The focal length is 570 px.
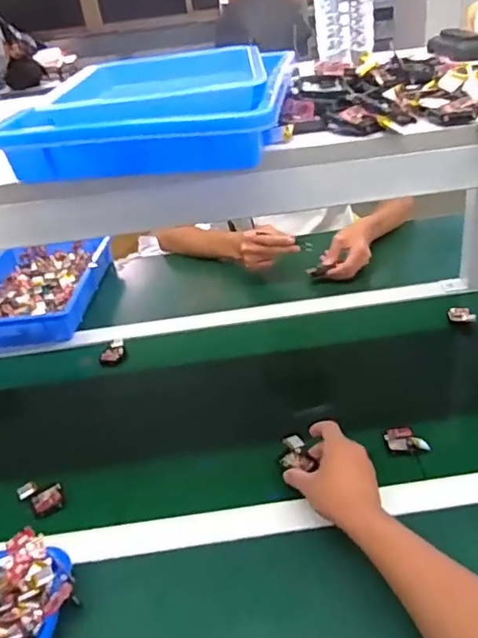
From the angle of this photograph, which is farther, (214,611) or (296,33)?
(296,33)

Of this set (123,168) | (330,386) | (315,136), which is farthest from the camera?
(330,386)

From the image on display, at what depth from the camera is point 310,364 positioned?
136.0 cm

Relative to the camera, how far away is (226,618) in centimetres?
58.3

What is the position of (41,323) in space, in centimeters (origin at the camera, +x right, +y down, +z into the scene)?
(-33.4, 0.6, 98.1)

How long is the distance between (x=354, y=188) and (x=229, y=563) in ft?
1.352

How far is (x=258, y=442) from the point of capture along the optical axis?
1458 mm

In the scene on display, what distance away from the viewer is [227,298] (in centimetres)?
116.7

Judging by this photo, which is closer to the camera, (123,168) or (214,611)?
(123,168)

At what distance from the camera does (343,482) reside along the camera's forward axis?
1.892ft

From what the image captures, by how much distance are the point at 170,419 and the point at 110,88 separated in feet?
3.208

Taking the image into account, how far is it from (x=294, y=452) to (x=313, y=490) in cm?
9.4

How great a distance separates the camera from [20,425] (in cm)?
127.2

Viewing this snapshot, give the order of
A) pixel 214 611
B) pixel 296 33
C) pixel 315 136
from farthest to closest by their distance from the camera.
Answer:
pixel 296 33 → pixel 214 611 → pixel 315 136

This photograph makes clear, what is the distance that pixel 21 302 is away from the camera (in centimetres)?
108.1

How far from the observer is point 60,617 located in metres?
0.573

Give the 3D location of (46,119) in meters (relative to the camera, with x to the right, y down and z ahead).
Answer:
(-0.156, -0.162, 0.464)

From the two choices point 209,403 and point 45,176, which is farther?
point 209,403

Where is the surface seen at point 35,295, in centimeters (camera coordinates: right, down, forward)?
(-38.7, -4.6, 110.2)

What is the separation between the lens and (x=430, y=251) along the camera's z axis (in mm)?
1173

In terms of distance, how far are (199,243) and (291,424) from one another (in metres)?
0.533

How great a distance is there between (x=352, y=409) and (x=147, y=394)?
497mm

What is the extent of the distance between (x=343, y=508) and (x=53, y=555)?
305 mm
